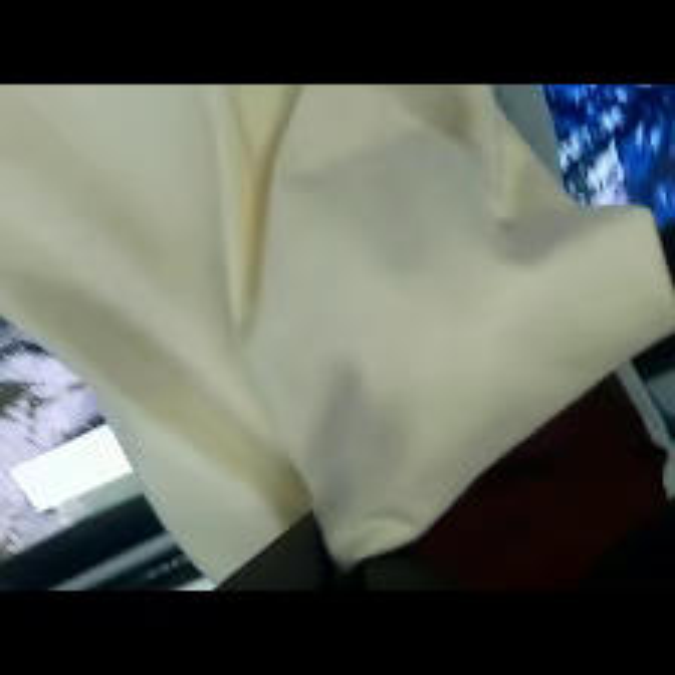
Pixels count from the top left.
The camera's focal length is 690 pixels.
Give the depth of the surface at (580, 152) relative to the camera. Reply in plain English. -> The surface at (580, 152) is at a depth of 43.7 centimeters.
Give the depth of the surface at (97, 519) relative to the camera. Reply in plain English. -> The surface at (97, 519) is at a depth of 55.3 centimeters.
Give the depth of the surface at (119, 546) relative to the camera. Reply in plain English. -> The surface at (119, 546) is at a depth of 55.4 centimeters.
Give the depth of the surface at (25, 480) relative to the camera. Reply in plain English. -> The surface at (25, 480) is at a depth of 55.3 centimeters.
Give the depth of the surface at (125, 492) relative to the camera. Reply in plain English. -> The surface at (125, 492) is at a depth of 54.3 centimeters.
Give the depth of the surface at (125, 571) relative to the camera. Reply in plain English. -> The surface at (125, 571) is at a depth of 55.5 centimeters.
